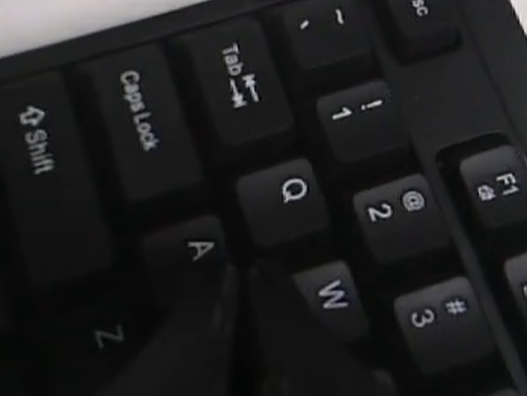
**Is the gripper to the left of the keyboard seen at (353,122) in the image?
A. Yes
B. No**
A

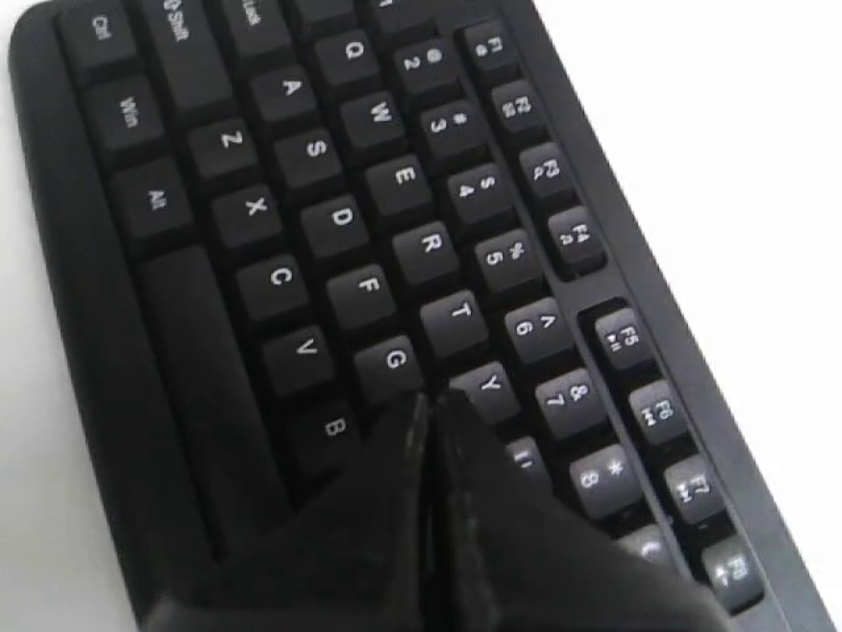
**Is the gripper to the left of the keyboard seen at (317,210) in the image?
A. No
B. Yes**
A

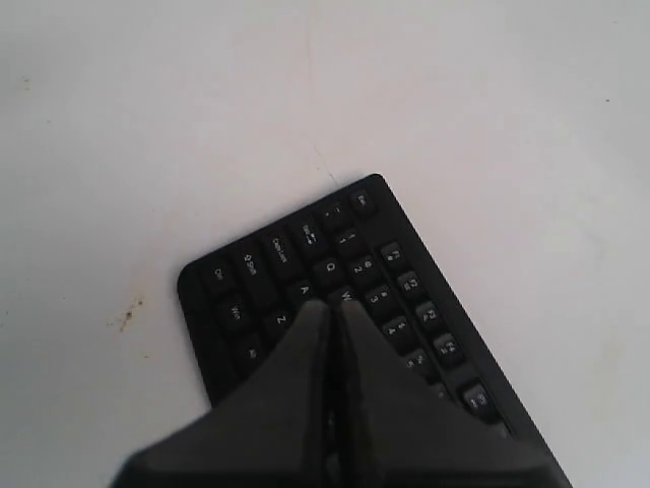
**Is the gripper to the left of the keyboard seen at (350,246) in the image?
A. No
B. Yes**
B

